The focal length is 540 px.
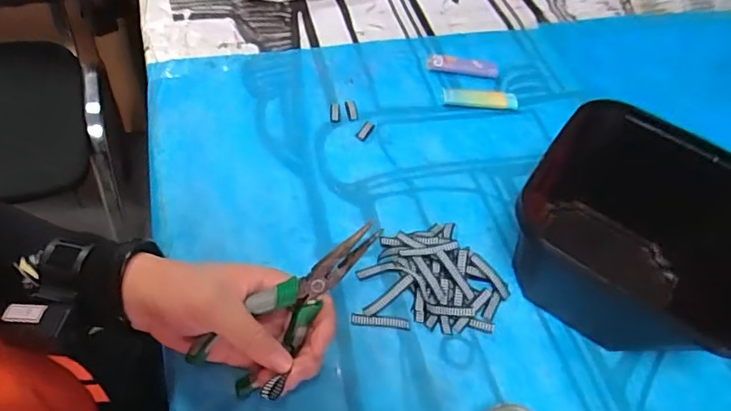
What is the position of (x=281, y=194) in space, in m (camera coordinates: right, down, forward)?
(-0.081, -0.009, 0.503)

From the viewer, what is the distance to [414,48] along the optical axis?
2.202ft

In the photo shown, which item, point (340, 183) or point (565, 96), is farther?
point (565, 96)

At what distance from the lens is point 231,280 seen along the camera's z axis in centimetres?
37.0

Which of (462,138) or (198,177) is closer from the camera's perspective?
(198,177)

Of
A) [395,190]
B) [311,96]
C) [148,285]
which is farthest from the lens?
[311,96]

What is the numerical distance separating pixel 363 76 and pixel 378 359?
0.337m

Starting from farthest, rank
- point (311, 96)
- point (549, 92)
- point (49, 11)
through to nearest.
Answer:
point (49, 11)
point (549, 92)
point (311, 96)

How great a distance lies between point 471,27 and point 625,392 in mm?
467

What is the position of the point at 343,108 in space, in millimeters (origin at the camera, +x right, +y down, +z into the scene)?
(-27, -105, 593)

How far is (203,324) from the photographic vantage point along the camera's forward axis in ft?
1.155

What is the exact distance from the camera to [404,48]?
67.0 cm

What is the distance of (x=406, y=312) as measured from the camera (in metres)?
0.460

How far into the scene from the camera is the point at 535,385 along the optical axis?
0.447 m

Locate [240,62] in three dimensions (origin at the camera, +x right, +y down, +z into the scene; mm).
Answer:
(-146, -164, 612)

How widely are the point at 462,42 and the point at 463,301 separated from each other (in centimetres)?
37.1

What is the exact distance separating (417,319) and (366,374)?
66mm

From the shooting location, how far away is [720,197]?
0.608 m

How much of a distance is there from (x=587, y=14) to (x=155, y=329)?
708 mm

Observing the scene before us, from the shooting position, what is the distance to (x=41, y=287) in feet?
1.220

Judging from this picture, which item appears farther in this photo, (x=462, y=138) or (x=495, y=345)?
(x=462, y=138)

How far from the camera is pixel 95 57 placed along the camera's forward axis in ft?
3.501

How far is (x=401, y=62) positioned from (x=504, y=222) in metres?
0.230
